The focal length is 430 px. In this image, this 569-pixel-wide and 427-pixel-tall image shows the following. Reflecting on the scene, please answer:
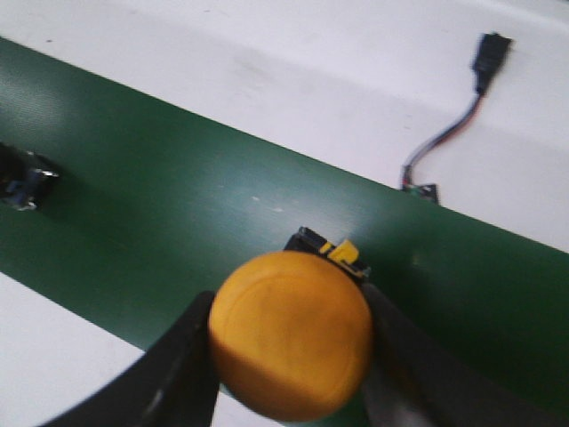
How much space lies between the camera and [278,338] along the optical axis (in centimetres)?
9.5

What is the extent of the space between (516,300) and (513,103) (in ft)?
0.477

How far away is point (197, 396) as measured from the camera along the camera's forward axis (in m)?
0.088

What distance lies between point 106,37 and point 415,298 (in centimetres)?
32.6

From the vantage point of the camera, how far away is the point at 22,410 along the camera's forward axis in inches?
13.82

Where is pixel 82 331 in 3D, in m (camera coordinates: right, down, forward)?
(-0.163, 0.101, 0.349)

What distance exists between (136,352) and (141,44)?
250mm

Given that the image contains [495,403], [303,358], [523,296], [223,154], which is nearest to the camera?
[495,403]

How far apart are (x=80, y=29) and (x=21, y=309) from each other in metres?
0.241

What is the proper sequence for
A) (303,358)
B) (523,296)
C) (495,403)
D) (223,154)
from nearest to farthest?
(495,403)
(303,358)
(523,296)
(223,154)

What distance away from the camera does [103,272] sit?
0.895 feet

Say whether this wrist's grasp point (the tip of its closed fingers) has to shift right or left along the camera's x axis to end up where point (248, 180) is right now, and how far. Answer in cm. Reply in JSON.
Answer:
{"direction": "left", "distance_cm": 2.4}

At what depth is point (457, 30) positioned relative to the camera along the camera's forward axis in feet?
1.031

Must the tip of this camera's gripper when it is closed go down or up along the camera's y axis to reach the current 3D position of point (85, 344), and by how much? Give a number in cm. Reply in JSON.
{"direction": "down", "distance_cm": 7.9}

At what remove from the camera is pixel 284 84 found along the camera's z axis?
1.105 feet

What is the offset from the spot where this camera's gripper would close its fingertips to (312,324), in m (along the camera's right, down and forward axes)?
(0.005, -0.005, -0.022)

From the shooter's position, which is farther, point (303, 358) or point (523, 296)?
point (523, 296)

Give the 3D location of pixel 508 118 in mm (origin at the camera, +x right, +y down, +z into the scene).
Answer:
(151, -58, 301)

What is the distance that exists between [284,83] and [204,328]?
27.1cm

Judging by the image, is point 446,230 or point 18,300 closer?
point 446,230

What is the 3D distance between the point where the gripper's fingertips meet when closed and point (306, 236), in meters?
0.041

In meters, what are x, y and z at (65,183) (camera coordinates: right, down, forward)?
(-0.145, -0.013, 0.285)

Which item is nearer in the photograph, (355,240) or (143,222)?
(355,240)

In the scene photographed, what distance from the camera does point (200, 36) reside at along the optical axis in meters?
0.357

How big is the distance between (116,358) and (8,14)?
0.321m

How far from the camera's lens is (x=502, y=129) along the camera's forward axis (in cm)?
30.1

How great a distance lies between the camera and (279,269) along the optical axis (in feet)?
0.336
